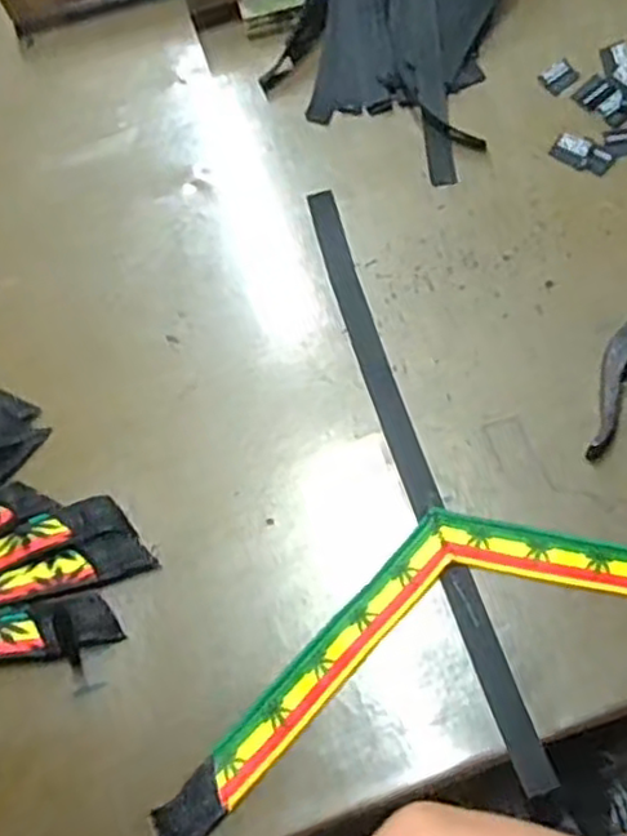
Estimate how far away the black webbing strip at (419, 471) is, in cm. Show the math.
Edge pixels: (311, 195), (545, 805)
True span ≈ 36.5 cm
Span in the image = √((545 − 311)² + (805 − 195)²) = 653 px
Focal length ≈ 830 px
Distance from the camera = focal length × true span / span in the image = 830 × 36.5 / 653 = 46.4 cm
